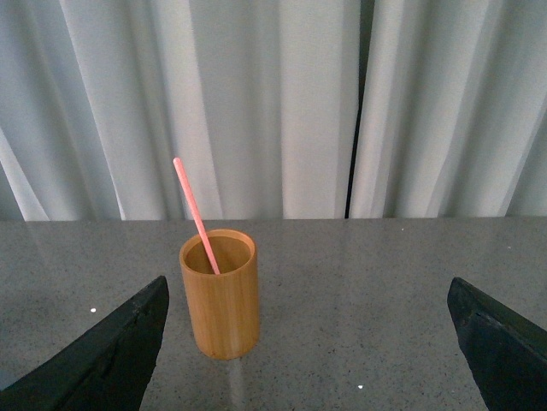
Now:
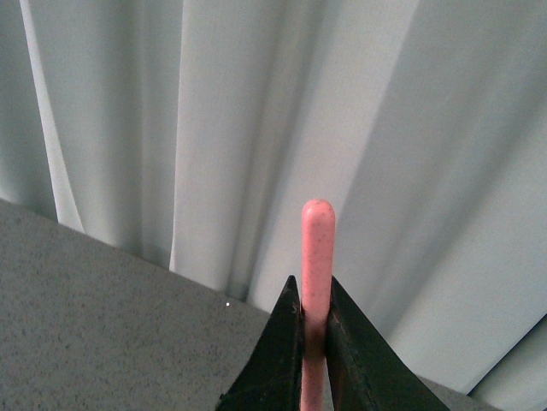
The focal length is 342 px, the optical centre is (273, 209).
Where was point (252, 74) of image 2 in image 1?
[125, 56]
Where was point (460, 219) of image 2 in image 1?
[277, 103]
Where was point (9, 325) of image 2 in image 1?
[20, 273]
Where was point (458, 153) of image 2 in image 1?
[255, 64]
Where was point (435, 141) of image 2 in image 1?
[237, 60]
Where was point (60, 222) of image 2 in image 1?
[26, 219]
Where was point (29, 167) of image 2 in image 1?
out of view
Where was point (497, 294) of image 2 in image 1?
[311, 136]
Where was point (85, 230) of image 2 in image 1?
[49, 217]
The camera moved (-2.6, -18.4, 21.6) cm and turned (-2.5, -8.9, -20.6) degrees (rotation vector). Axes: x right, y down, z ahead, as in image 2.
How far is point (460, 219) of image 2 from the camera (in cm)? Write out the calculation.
Same point in image 1: (277, 103)
Lens distortion: small
Without the rotation = (277, 103) rotated by (2.5, 8.9, 20.6) degrees = (371, 102)
Disparity in y = 102 - 219 = -117 px
Pixels from centre = 102 - 209 = -107 px
Depth = (focal length * move down - pixels from centre * move ahead) / disparity = (342 * (-18.4) - (-107) * 21.6) / (-117) = (-6292.8 - (-2311.2)) / (-117) = -3981.6 / (-117) = 34.0 cm
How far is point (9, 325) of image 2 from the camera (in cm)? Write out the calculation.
Same point in image 1: (20, 273)
Lens distortion: small
Without the rotation = (20, 273) rotated by (2.5, 8.9, 20.6) degrees = (91, 178)
Disparity in y = 178 - 325 = -147 px
Pixels from centre = 178 - 209 = -31 px
Depth = (focal length * move down - pixels from centre * move ahead) / disparity = (342 * (-18.4) - (-31) * 21.6) / (-147) = (-6292.8 - (-669.6)) / (-147) = -5623.2 / (-147) = 38.3 cm
